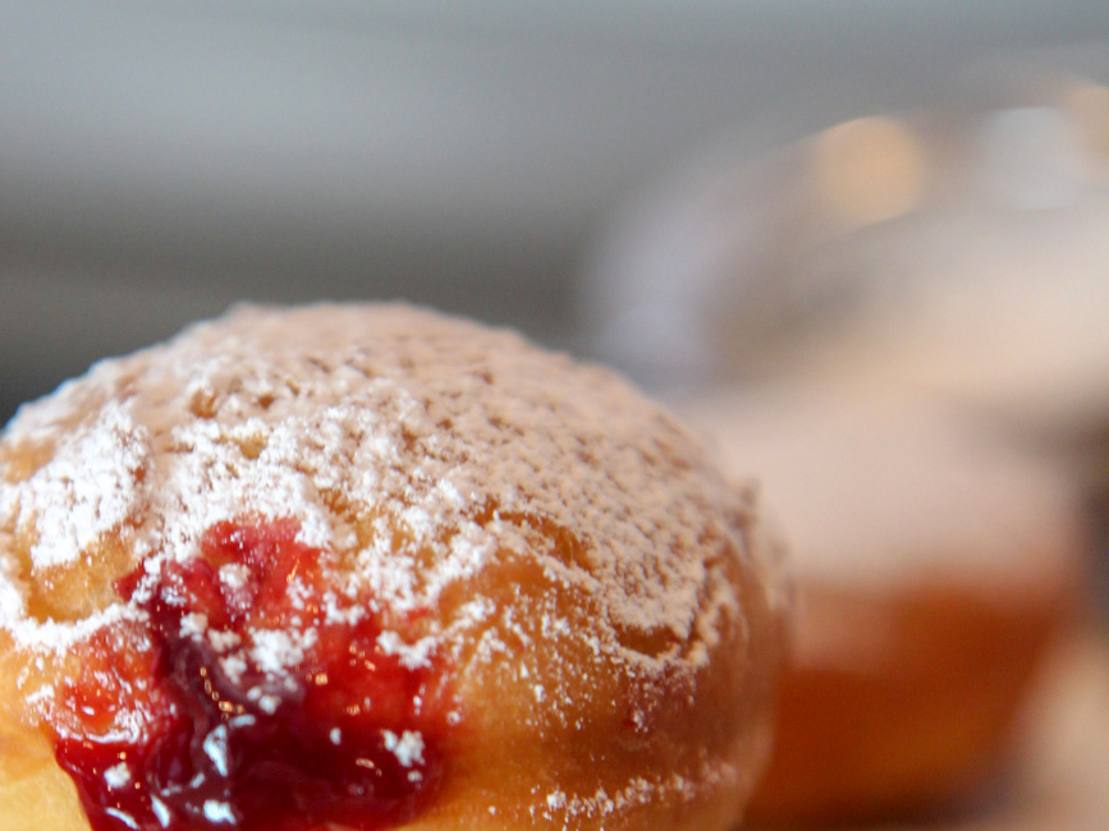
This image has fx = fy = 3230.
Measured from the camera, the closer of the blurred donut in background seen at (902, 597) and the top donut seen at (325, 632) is the top donut.
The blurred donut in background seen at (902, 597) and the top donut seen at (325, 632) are 17.9 cm apart.
